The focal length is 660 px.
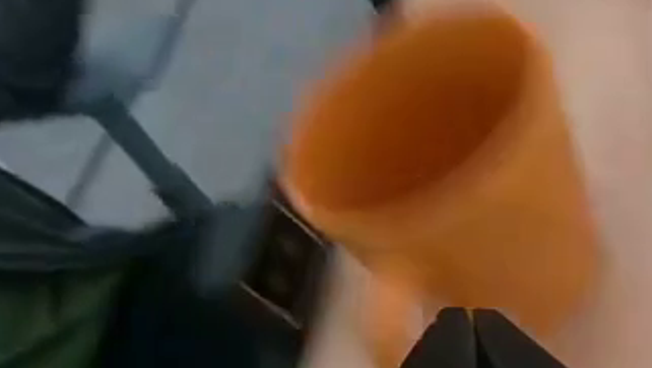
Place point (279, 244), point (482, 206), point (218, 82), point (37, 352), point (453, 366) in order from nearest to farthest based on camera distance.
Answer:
point (453, 366)
point (482, 206)
point (279, 244)
point (37, 352)
point (218, 82)

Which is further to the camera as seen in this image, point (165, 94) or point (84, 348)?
point (165, 94)

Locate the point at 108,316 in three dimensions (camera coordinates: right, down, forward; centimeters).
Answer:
(-20.1, 12.5, 64.5)

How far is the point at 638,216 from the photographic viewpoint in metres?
0.236

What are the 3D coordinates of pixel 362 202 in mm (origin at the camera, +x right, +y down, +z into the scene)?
(13, 6, 222)

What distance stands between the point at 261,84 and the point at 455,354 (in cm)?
168.9

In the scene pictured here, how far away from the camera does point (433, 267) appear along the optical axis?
0.586ft

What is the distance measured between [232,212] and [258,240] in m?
0.025

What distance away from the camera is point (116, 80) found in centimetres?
75.0

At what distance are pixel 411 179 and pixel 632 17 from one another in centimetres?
15.1

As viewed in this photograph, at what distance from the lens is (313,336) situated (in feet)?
0.928

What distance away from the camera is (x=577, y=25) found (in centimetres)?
31.6

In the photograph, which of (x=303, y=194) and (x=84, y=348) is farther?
(x=84, y=348)

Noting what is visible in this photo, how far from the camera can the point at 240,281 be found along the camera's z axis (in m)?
0.254

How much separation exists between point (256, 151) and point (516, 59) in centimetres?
138.3

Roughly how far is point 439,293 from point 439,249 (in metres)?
0.023

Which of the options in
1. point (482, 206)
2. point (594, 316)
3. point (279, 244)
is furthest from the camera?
point (279, 244)

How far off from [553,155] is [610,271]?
76mm

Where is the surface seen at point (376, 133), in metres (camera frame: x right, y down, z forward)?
(0.018, -0.017, 0.226)

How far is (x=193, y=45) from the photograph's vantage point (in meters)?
2.083

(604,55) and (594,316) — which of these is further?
(604,55)

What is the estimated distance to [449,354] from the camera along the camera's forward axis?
83 mm

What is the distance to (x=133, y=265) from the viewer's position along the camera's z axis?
683 mm
